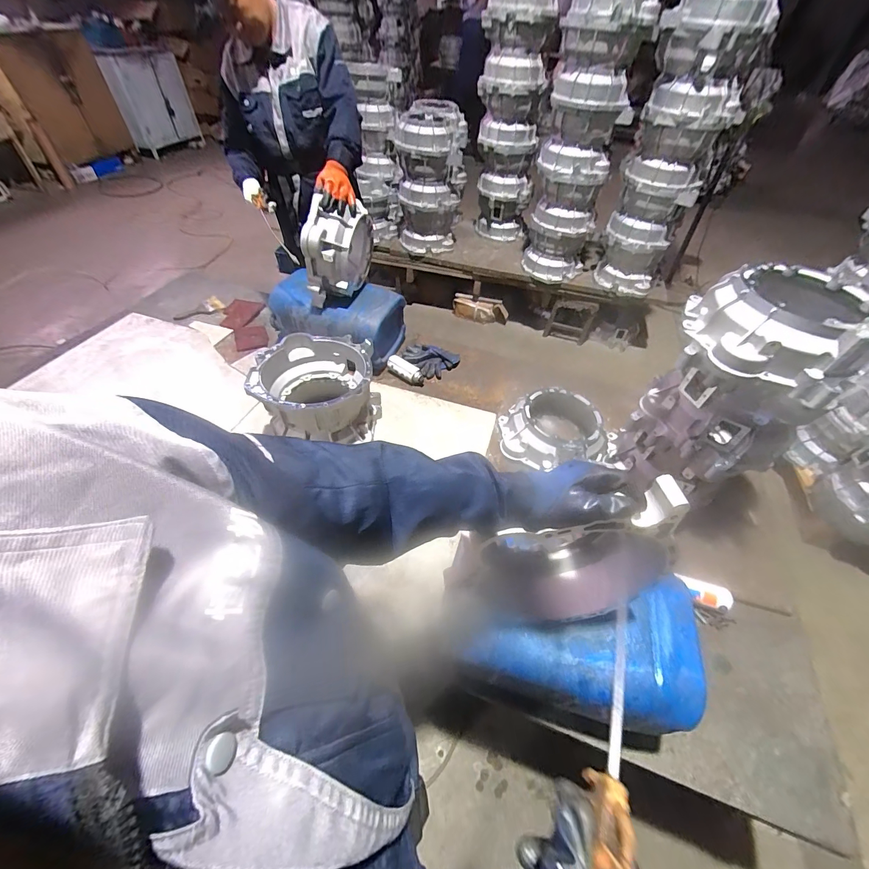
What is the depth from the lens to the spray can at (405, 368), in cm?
144.7
